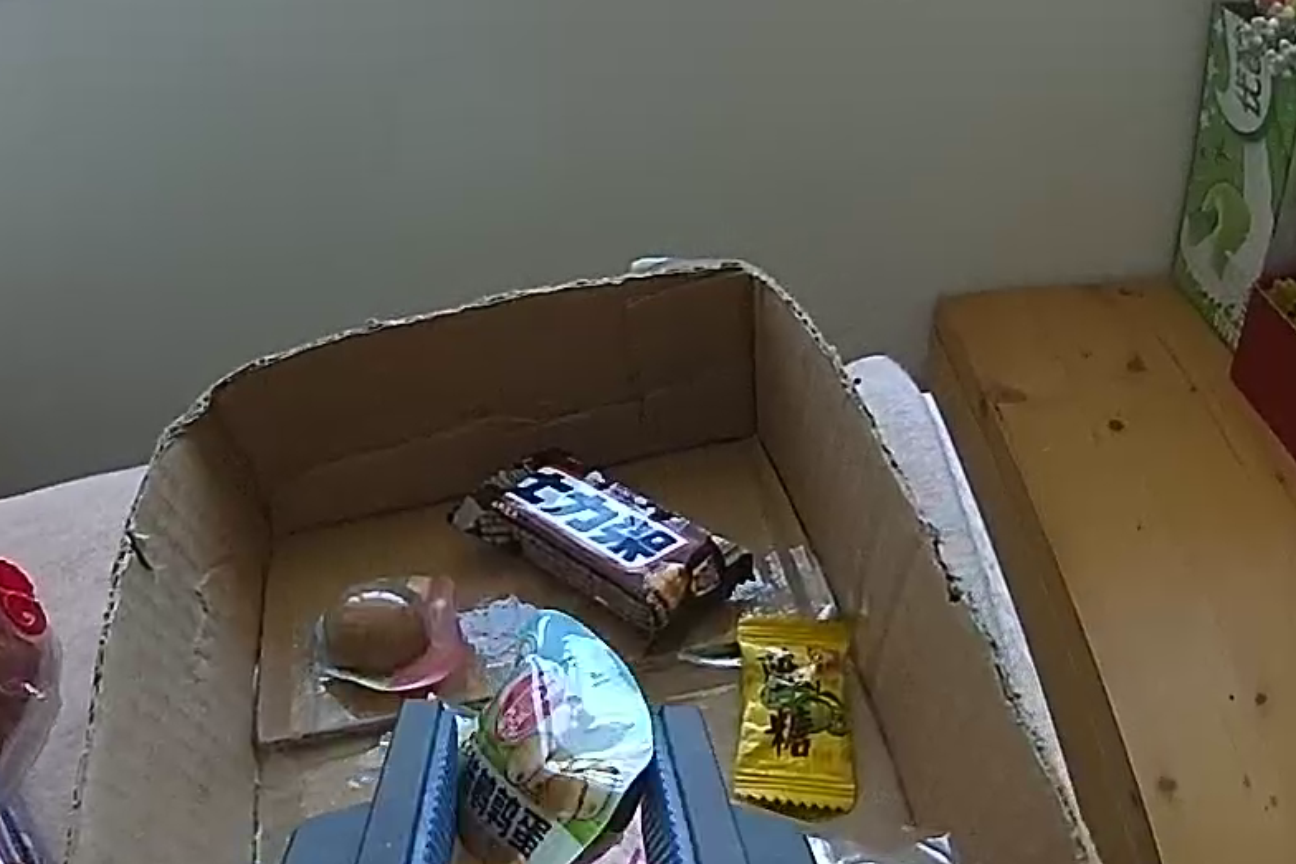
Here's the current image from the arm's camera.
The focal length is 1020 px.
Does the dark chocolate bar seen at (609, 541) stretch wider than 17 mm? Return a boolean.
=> True
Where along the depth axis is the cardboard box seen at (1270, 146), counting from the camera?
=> I'd say 533 mm.
